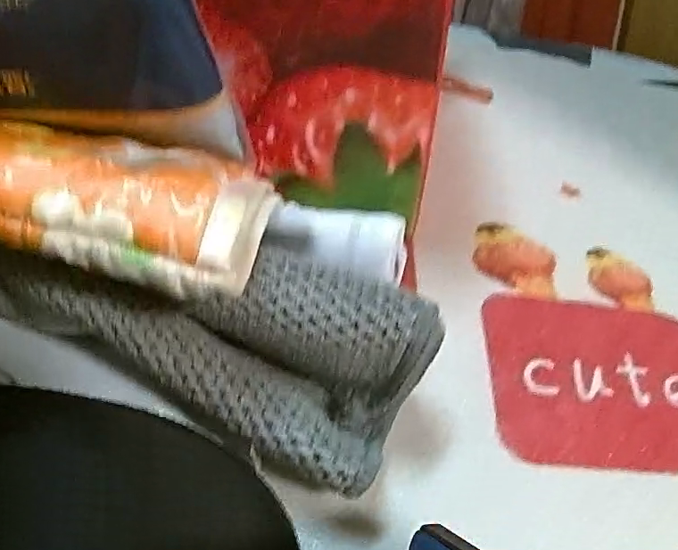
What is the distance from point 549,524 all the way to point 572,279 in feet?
0.380

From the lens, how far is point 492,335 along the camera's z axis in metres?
0.234

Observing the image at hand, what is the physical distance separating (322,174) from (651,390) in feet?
0.480

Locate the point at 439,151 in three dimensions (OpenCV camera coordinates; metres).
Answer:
(0.053, -0.063, 0.336)

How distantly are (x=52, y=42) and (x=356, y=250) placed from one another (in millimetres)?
101

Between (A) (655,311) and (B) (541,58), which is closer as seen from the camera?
(A) (655,311)

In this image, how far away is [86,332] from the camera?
185 mm

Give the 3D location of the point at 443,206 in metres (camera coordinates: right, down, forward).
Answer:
(0.047, -0.031, 0.296)

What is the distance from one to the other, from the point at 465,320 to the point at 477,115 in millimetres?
179

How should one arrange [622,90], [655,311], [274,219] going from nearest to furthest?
[274,219], [655,311], [622,90]

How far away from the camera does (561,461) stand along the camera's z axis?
19.4 cm

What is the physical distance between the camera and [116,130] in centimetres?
18.0

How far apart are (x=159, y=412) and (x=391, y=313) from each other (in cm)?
7.2

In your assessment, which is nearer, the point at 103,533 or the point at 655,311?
the point at 103,533

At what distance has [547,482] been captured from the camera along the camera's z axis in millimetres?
188

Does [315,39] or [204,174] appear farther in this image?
[315,39]

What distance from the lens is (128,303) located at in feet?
0.558

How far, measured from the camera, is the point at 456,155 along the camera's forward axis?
13.17 inches

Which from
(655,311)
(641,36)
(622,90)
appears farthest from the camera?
(641,36)

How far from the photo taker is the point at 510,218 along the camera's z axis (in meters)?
0.294

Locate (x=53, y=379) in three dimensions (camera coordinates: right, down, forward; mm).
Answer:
(-87, 31, 188)

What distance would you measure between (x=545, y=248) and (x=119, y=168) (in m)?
0.192

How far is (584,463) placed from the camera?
0.194 meters
